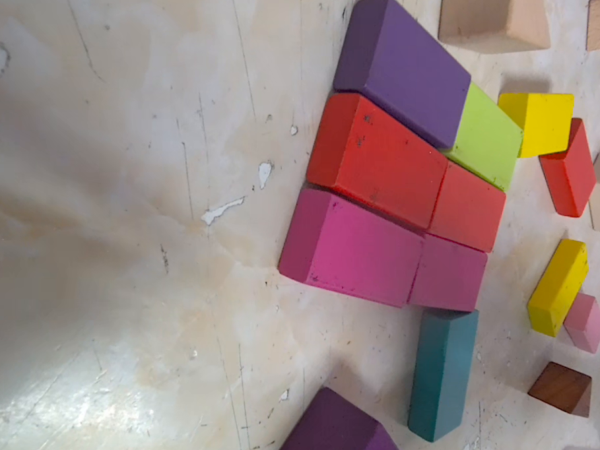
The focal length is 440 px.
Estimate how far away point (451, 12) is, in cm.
17.7
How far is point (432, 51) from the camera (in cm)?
16.0
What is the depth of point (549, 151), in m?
0.243
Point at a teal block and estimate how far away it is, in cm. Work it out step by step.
Location: (444, 368)
Endpoints: (432, 441), (451, 310)
Apparent size = √((451 − 432)² + (441 − 310)²) = 132 px
Real size ≈ 6.3 cm
Distance = focal length × real size / apparent size = 440 × 6.3 / 132 = 21.0 cm
